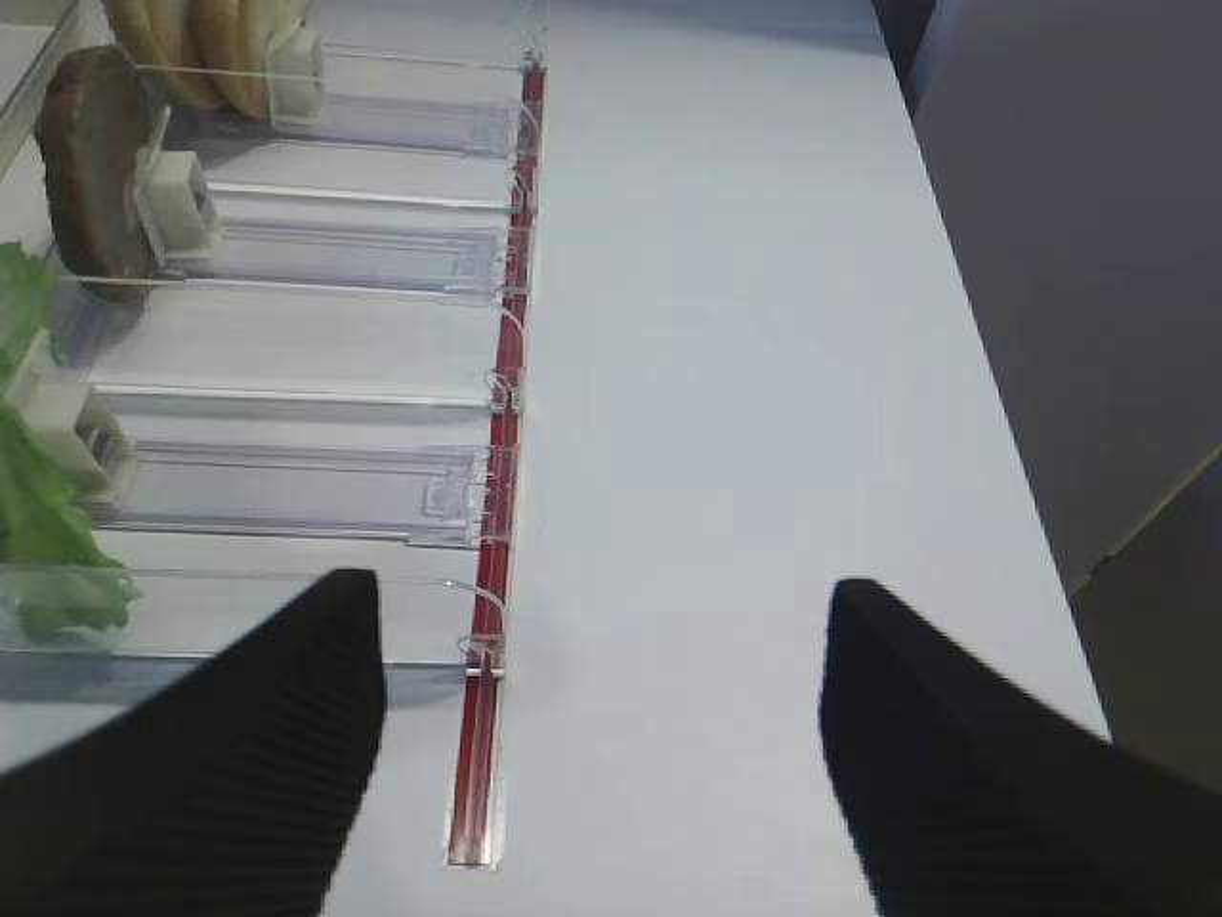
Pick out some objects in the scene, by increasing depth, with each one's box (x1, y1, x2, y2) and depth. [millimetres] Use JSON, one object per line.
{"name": "green lettuce leaf", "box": [0, 245, 139, 640], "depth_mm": 252}
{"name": "bread bun slice", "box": [105, 0, 225, 111], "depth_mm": 378}
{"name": "bread bun slice", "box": [191, 0, 309, 120], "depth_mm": 382}

